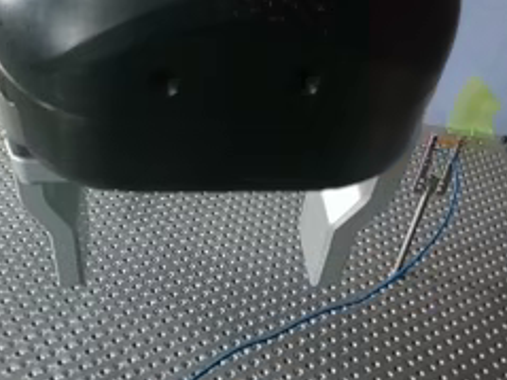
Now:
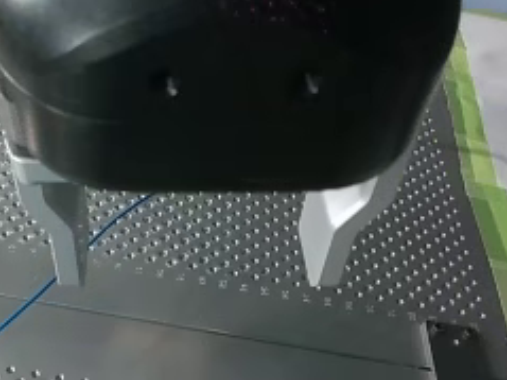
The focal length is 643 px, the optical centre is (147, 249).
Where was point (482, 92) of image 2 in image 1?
out of view
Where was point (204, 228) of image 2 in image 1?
out of view
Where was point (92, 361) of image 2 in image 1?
out of view
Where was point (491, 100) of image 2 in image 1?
out of view
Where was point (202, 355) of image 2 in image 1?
out of view
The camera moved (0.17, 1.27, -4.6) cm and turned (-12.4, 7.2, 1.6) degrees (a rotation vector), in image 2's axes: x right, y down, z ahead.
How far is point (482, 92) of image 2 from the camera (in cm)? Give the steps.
In image 1: out of view, so can't triangulate
Estimated depth ~ 87.8 cm
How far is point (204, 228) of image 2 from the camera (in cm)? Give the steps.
In image 1: out of view, so can't triangulate
Estimated depth ~ 64.6 cm
